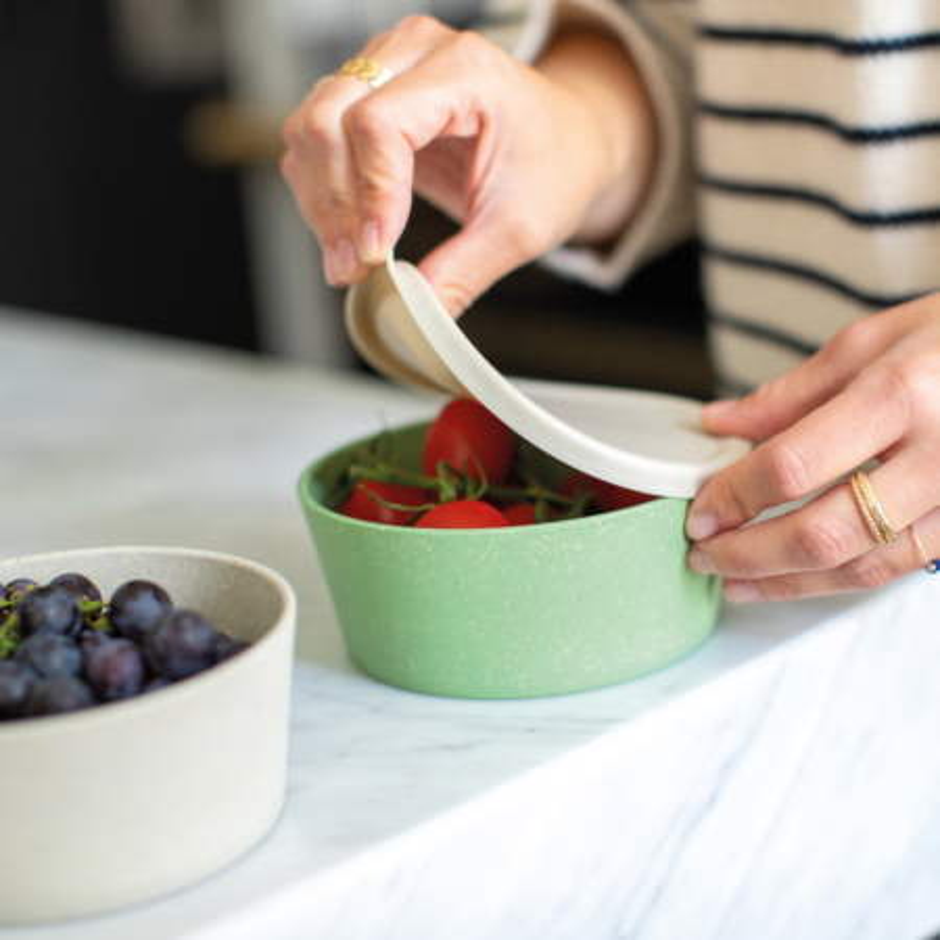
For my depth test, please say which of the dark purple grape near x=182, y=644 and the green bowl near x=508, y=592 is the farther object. green bowl
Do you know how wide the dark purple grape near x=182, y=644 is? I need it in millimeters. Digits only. 18
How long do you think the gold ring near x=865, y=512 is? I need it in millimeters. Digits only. 23
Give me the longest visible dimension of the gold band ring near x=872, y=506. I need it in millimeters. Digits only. 23
